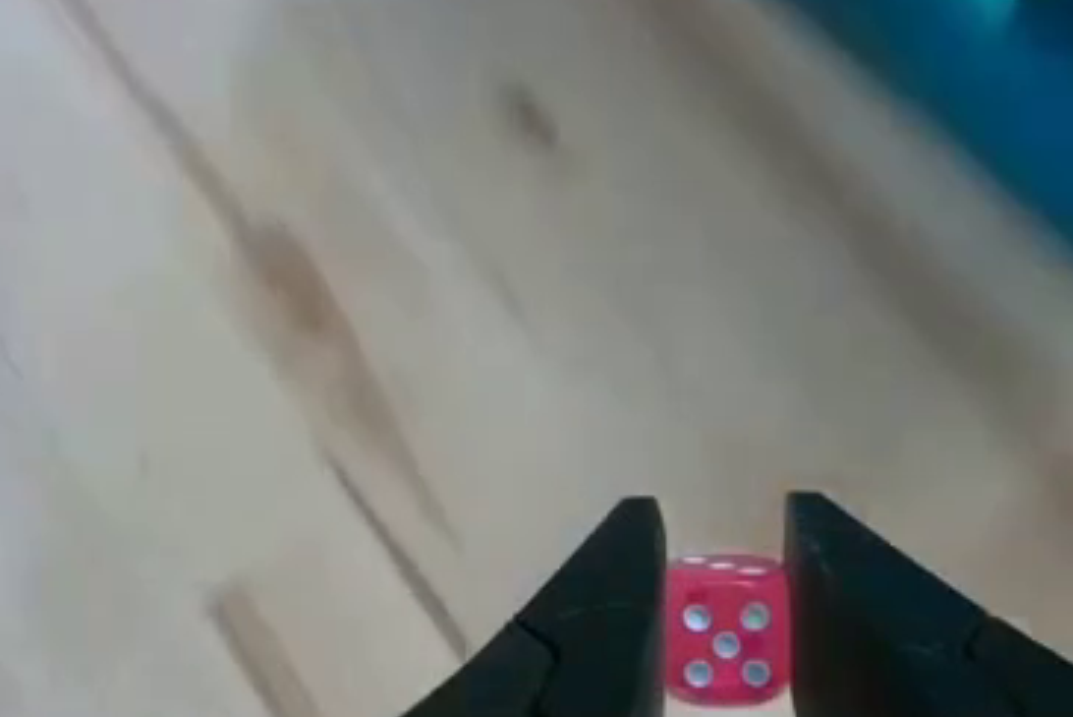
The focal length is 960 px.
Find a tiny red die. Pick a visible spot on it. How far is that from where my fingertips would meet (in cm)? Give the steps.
Where the fingertips would meet: at (744, 550), depth ≈ 10.9 cm
Tiny red die: at (729, 632), depth ≈ 10.1 cm
Forward = object depth - fingertip depth = 10.1 - 10.9 = -0.8 cm
Right of the fingertips ≈ -0.2 cm
Down from the fingertips ≈ 0.7 cm
Total distance = sqrt(forward^2 + right^2 + down^2) = sqrt((-0.8)^2 + (-0.2)^2 + 0.7^2) = 1.1 cm
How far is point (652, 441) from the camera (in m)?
0.206
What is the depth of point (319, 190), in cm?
22.3
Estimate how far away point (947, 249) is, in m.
0.201
